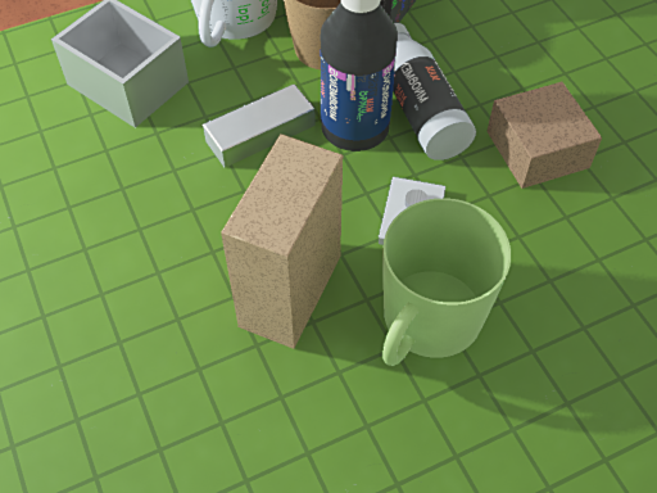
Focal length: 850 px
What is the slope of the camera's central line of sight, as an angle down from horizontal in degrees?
57
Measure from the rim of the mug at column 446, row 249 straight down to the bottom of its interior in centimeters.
8.8
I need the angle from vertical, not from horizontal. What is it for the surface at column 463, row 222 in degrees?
3
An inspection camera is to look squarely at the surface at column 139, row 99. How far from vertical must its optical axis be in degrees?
90
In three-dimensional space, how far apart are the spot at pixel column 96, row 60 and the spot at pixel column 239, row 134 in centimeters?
17.9
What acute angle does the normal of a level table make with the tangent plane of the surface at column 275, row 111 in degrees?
90
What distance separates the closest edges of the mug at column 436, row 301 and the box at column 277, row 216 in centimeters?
4.2
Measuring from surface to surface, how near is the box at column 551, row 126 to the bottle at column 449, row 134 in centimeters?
2.2
